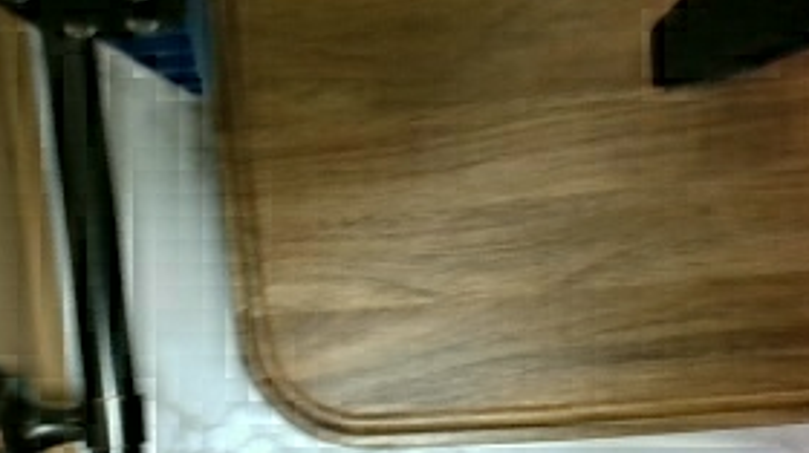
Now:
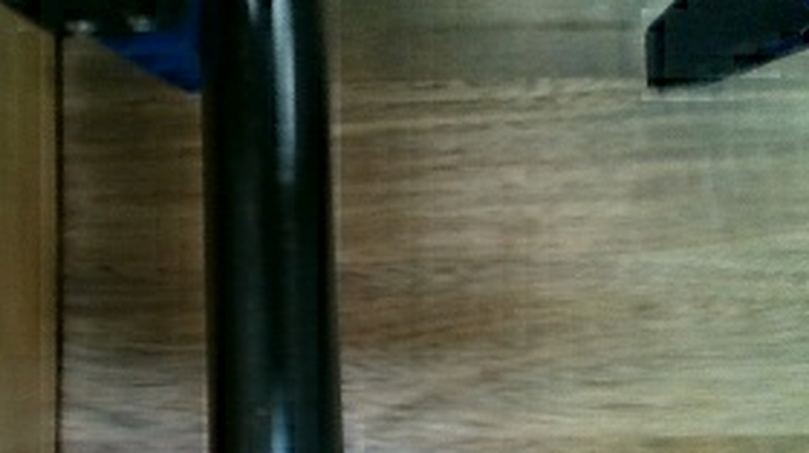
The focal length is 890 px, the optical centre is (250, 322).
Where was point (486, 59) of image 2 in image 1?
[611, 78]
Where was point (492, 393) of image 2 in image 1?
[623, 263]
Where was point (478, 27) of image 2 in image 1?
[605, 60]
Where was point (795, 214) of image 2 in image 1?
[790, 151]
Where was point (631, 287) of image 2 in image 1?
[697, 199]
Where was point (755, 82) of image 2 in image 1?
[766, 77]
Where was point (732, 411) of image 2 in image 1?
[755, 261]
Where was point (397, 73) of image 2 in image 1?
[560, 91]
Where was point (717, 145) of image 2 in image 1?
[745, 115]
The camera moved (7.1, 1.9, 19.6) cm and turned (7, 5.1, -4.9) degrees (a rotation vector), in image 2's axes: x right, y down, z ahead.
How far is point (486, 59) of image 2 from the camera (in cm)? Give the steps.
In image 1: (611, 78)
Lens distortion: small
With the camera's turn undone = (611, 78) rotated by (-7, -5.1, 4.9) degrees = (528, 224)
Parallax in y = 224 − 59 = 165 px
Pixels from centre = 224 − 322 = -98 px
Depth = (focal length × move down − pixels from centre × move ahead) / parallax = (890 × 1.9 − (-98) × 19.6) / 165 = (1691 − (-1920.8)) / 165 = 3611.8 / 165 = 21.9 cm
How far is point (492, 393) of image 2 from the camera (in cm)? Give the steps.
In image 1: (623, 263)
Lens distortion: small
With the camera's turn undone = (623, 263) rotated by (-7, -5.1, 4.9) degrees = (532, 400)
Parallax in x = 532 − 492 = 40 px
Pixels from centre = 532 − 250 = 282 px
Depth = (focal length × move right − pixels from centre × move ahead) / parallax = (890 × 7.1 − 282 × 19.6) / 40 = (6319 − 5527.2) / 40 = 791.8 / 40 = 19.8 cm
